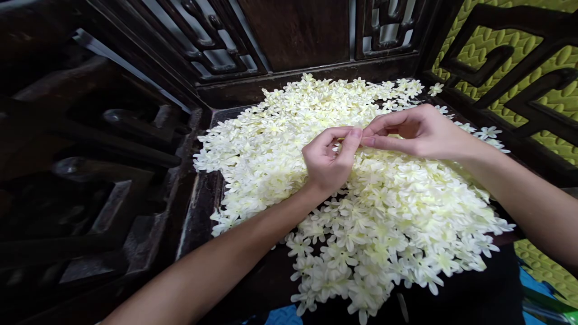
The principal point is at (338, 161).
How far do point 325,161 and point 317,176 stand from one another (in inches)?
1.10

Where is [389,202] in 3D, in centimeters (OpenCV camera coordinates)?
(6.3, 6.8, 18.0)

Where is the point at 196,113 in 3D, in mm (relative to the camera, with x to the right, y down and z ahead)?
(-320, -142, 328)

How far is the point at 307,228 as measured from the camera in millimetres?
191

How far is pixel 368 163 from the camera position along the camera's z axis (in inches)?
8.37

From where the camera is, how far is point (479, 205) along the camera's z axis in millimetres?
179

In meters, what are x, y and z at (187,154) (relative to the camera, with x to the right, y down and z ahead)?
(-0.278, -0.017, 0.268)

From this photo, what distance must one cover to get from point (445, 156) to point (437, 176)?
5.9cm

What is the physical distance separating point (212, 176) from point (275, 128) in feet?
0.535

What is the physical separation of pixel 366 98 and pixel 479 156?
26.7 centimetres

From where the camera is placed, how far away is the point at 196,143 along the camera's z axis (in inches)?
11.60

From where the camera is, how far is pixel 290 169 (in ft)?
0.722

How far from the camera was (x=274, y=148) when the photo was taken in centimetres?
23.0

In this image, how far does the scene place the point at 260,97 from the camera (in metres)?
0.379

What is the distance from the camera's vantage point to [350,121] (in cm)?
26.2

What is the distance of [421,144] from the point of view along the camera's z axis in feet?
0.483

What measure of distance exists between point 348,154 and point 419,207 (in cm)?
11.2

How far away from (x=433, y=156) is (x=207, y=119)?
473 mm

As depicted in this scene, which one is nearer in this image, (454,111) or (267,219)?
(267,219)
